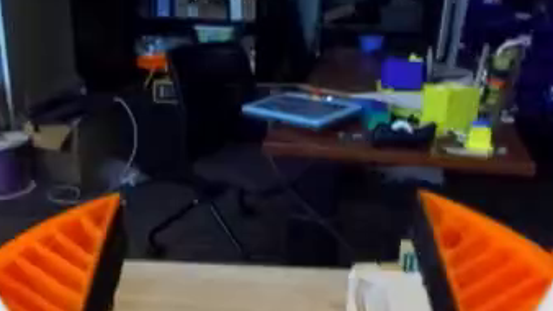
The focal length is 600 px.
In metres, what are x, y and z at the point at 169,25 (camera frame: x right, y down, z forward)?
(-0.780, -0.942, 4.338)

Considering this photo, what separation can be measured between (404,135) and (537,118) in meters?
2.774

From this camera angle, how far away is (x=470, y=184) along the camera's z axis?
339.9 centimetres

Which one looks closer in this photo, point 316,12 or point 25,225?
point 25,225

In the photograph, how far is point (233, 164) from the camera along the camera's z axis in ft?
7.892

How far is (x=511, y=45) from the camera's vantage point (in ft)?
5.725

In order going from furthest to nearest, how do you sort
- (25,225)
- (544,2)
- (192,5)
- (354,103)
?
(192,5) → (544,2) → (25,225) → (354,103)

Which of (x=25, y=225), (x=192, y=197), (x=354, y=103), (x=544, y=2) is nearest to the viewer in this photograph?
(x=354, y=103)

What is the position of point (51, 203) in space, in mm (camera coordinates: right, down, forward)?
(-1189, 256, 3116)

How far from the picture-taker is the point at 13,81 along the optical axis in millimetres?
3752

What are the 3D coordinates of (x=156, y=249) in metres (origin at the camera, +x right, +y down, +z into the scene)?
(-0.535, 0.418, 2.625)

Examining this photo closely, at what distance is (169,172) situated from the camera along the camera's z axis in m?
3.346

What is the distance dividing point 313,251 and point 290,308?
43.32 inches

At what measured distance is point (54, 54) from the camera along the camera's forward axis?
4035 mm

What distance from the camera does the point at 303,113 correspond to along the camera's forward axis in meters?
1.736

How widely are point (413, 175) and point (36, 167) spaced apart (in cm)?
217.2

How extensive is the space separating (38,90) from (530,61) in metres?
3.206

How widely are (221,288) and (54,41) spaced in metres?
3.723

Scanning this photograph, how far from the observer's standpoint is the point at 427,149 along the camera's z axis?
1.539 meters

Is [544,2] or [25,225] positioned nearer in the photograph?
[25,225]

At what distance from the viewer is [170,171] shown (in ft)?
10.959

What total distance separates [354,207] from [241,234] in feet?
2.019

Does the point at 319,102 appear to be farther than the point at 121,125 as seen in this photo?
No
